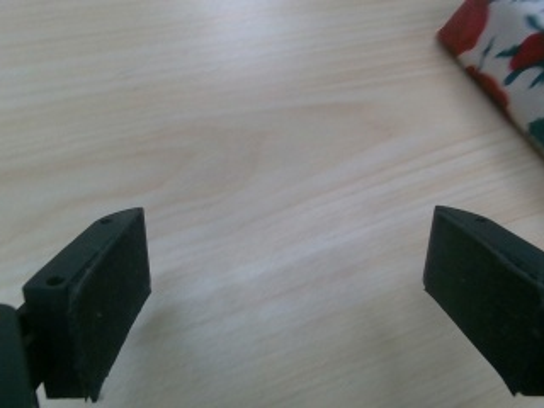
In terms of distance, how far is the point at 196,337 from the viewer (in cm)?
10.9

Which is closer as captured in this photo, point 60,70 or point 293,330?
point 293,330

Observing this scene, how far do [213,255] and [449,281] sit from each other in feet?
0.228

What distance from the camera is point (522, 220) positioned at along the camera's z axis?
143mm

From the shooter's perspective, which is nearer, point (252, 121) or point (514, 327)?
point (514, 327)

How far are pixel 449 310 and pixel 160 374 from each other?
0.259 ft

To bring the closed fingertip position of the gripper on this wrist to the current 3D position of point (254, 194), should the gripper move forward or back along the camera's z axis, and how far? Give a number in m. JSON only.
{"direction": "forward", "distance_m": 0.021}

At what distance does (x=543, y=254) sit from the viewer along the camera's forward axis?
0.075 m

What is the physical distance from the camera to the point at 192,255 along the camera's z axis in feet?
0.397

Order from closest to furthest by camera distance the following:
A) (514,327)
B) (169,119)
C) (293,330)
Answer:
(514,327) → (293,330) → (169,119)

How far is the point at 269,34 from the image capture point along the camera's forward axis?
0.177 m

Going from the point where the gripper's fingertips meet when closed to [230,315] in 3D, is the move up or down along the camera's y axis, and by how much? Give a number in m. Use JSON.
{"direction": "down", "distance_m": 0.027}

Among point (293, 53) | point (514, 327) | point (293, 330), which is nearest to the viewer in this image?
point (514, 327)

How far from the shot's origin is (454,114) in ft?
0.544

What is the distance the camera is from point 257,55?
0.170 metres

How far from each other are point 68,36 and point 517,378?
19.9cm

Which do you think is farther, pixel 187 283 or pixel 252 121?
pixel 252 121

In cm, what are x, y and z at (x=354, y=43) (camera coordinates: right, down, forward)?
(4.0, -7.8, 18.1)

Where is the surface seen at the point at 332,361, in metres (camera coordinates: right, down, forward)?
(0.018, 0.047, 0.111)

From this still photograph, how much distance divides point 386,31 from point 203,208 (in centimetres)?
13.3

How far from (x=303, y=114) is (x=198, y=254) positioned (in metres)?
0.074

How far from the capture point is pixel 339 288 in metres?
0.122

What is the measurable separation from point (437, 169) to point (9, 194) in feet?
0.527

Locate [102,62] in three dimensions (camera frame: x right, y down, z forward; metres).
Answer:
(-0.075, -0.063, 0.158)

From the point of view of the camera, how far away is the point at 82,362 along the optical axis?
0.063m

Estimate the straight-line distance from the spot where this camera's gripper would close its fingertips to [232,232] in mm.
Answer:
22

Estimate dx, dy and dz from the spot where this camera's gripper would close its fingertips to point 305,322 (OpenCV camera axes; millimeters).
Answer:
(7, 29, 1)
